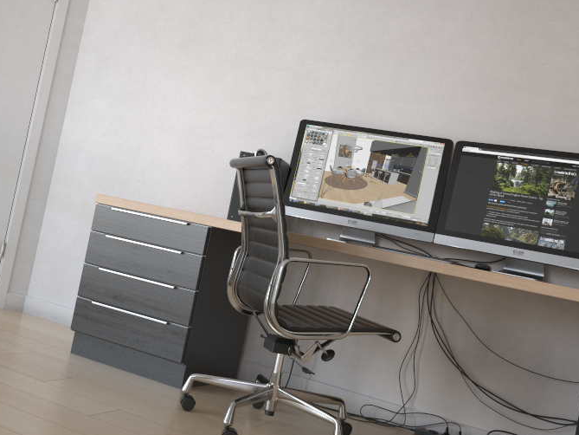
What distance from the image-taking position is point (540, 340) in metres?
3.24

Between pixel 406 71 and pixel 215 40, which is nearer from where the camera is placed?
pixel 406 71

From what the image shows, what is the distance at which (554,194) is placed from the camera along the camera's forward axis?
3.13 meters

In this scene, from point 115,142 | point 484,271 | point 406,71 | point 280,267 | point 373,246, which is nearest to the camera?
point 280,267

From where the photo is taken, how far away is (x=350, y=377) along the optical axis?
3554mm

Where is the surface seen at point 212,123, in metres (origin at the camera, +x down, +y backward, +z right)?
(-0.49, -4.00, -0.40)

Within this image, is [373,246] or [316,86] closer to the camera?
[373,246]

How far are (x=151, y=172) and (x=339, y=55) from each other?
1.20 meters

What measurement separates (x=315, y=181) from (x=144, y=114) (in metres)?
1.19

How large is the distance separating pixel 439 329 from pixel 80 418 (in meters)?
1.62

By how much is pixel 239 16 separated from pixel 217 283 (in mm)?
1478

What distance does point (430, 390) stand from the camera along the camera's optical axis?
134 inches

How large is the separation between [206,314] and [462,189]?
123cm

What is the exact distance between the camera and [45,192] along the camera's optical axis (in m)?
4.40

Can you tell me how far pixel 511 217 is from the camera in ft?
10.5

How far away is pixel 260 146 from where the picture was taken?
3868mm

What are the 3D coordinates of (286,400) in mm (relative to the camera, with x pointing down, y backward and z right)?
(675, -2855, -14)

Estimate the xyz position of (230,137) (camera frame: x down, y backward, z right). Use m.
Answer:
(-0.41, -3.94, -0.30)

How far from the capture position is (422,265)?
287 centimetres

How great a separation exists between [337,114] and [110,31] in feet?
4.97

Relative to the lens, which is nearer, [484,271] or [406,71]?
[484,271]

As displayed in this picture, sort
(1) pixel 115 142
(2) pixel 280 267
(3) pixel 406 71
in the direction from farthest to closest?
(1) pixel 115 142 > (3) pixel 406 71 > (2) pixel 280 267

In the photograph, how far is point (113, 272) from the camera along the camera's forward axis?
342 cm
